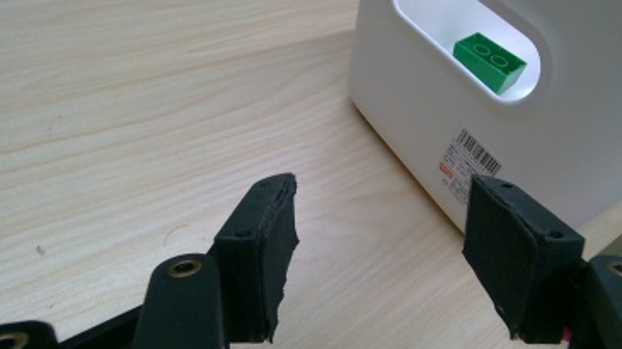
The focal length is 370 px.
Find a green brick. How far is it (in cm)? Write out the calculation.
Location: (495, 65)
Endpoints: (463, 39), (513, 80)
Size in the image = √((513 − 463)² + (80 − 39)²) = 65 px
Actual size ≈ 5.0 cm
Distance from the camera = focal length × actual size ÷ size in the image = 370 × 5.0 ÷ 65 = 28.5 cm
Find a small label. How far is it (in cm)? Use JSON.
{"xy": [467, 159], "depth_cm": 16.9}
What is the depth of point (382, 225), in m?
0.203
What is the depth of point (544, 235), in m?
0.072
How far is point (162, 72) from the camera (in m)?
0.247
